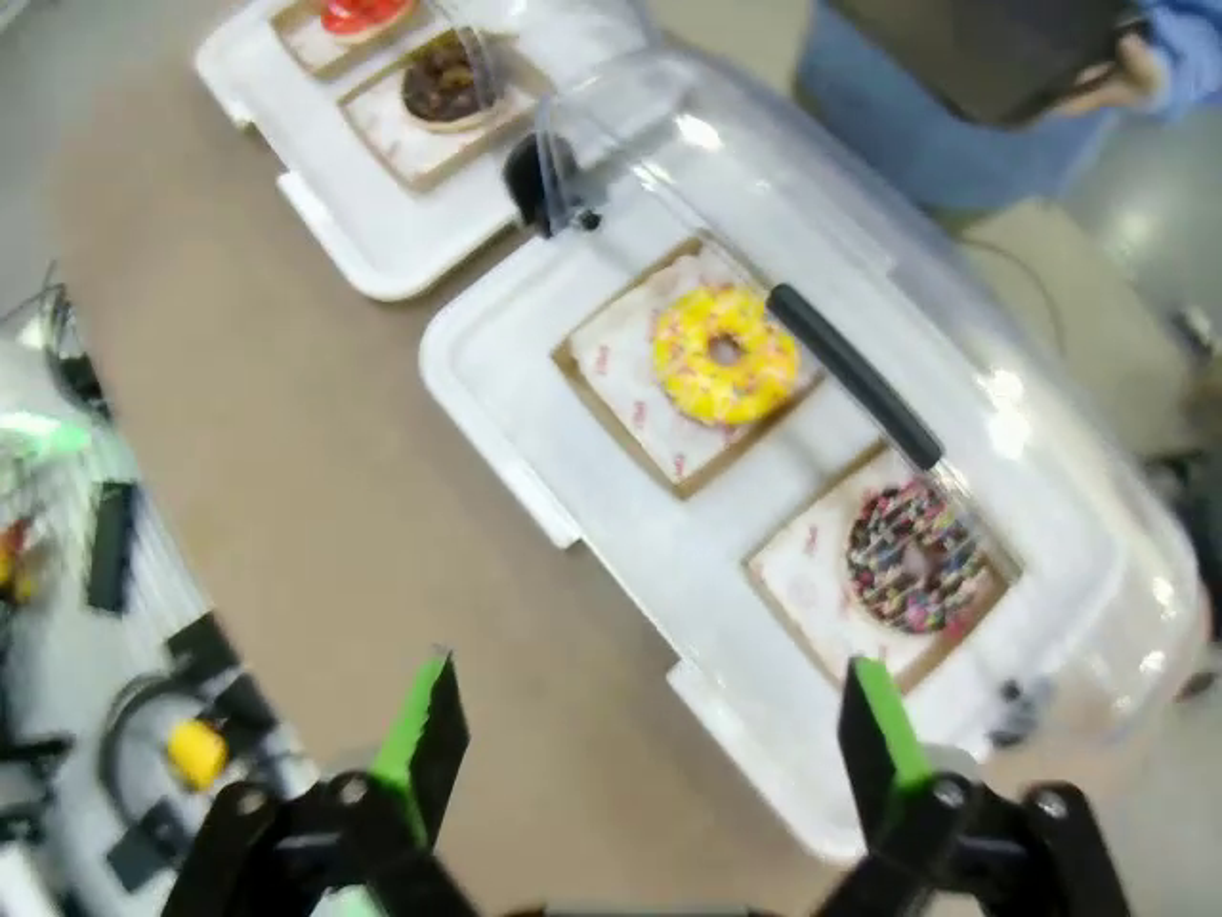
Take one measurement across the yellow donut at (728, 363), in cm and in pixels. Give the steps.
True size ≈ 9.4 cm
Edge pixels: (677, 300), (767, 414)
Size in pixels = √((767 − 677)² + (414 − 300)²) = 145 px
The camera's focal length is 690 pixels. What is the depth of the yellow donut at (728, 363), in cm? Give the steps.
Distance from the camera = focal length × true size / size in pixels = 690 × 9.4 / 145 = 44.7 cm
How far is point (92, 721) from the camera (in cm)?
59.1
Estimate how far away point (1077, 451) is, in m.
0.262
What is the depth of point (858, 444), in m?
0.444
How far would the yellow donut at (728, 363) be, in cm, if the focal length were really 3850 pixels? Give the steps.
Distance from the camera = focal length × true size / size in pixels = 3850 × 9.4 / 145 = 249.6 cm
